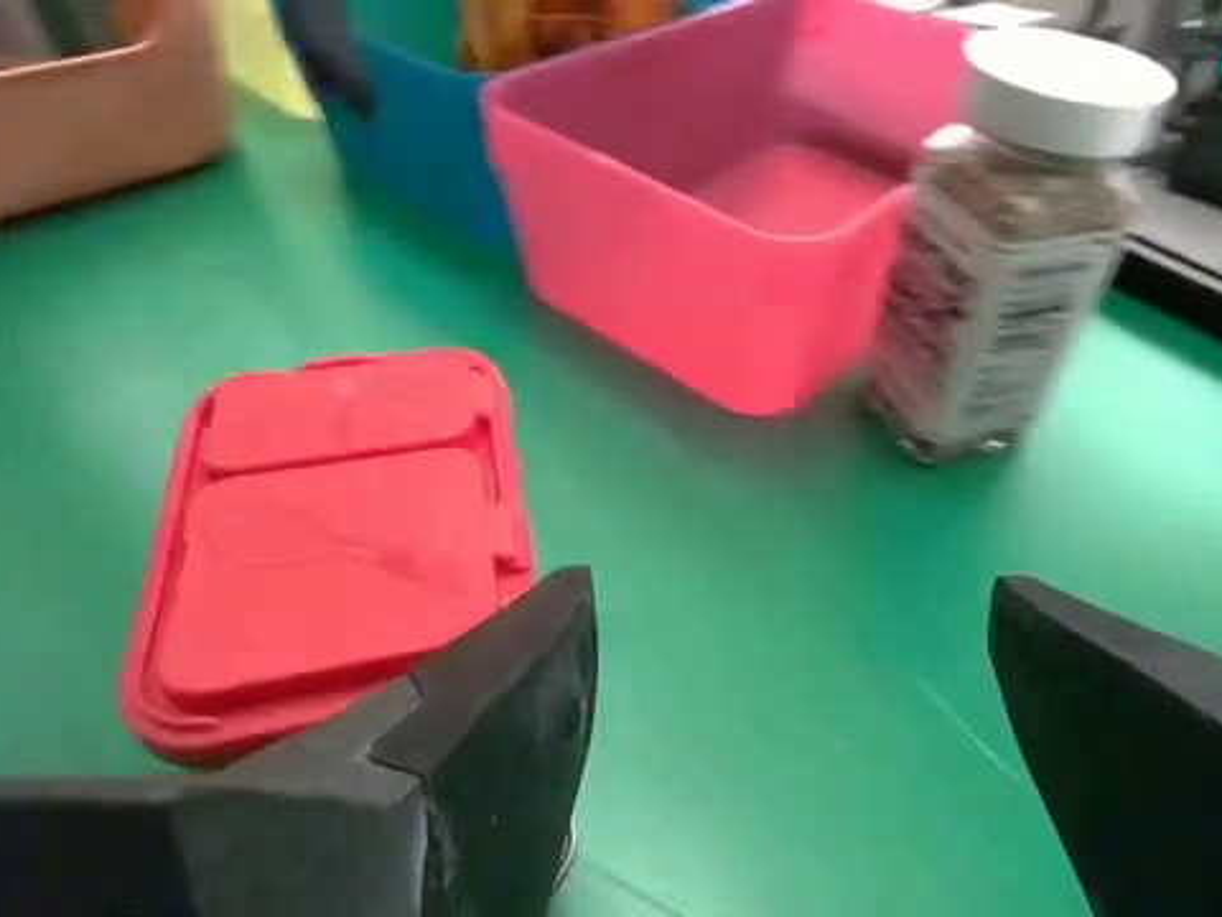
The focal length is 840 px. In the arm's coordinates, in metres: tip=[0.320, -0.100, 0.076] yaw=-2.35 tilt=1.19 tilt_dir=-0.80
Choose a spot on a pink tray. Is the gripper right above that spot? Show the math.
Pink tray: at (714, 230)
Where the gripper would land: (755, 853)
Gap right in the image ≈ -0.014 m
Gap up in the image ≈ 0.122 m
Image right, in the arm's axes = (cos(yaw), sin(yaw)) = (cos(-2.35), sin(-2.35)) = (-0.703, -0.711)
Image up, in the arm's axes = (-sin(yaw), cos(yaw)) = (0.711, -0.703)
Move = gap right × image right + gap up × image up = -0.014 × (-0.703, -0.711) + 0.122 × (0.711, -0.703) = (0.097, -0.076) m
Target = tip + move = (0.320, -0.100) + (0.097, -0.076) = (0.417, -0.176) m
Distance to move = √(0.097² + (-0.076)²) = 0.123 m
Lined up (within 0.02 m)? 0.123 ≥ 0.02, so no
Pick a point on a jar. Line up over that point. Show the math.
Jar: at (1009, 243)
Where the gripper would land: (755, 853)
Gap right in the image ≈ 0.054 m
Gap up in the image ≈ 0.109 m
Image right, in the arm's axes = (cos(yaw), sin(yaw)) = (cos(-2.35), sin(-2.35)) = (-0.703, -0.711)
Image up, in the arm's axes = (-sin(yaw), cos(yaw)) = (0.711, -0.703)
Move = gap right × image right + gap up × image up = 0.054 × (-0.703, -0.711) + 0.109 × (0.711, -0.703) = (0.040, -0.115) m
Target = tip + move = (0.320, -0.100) + (0.040, -0.115) = (0.360, -0.215) m
Distance to move = √(0.040² + (-0.115)²) = 0.122 m
Lined up before moving (within 0.02 m)? 0.122 ≥ 0.02, so no
